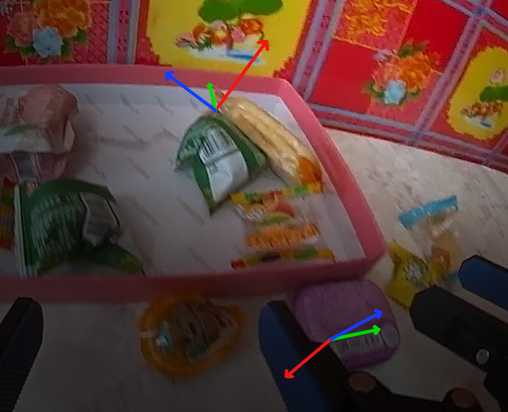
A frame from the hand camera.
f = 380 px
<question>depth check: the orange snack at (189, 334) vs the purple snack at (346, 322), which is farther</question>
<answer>The purple snack</answer>
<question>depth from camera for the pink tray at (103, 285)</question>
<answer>Roughly 0.142 m</answer>
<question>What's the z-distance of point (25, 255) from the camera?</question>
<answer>Roughly 0.127 m</answer>
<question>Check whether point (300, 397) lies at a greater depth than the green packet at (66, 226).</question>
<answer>No</answer>
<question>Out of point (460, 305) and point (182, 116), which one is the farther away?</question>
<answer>Point (182, 116)</answer>
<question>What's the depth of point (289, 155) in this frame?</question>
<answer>Roughly 0.219 m</answer>
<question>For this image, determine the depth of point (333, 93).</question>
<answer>Roughly 0.313 m</answer>
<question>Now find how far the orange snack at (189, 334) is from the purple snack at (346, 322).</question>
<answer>Roughly 0.078 m</answer>
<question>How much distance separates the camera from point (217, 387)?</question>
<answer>Roughly 0.152 m</answer>
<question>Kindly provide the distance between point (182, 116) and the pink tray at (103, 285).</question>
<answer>Roughly 0.164 m</answer>
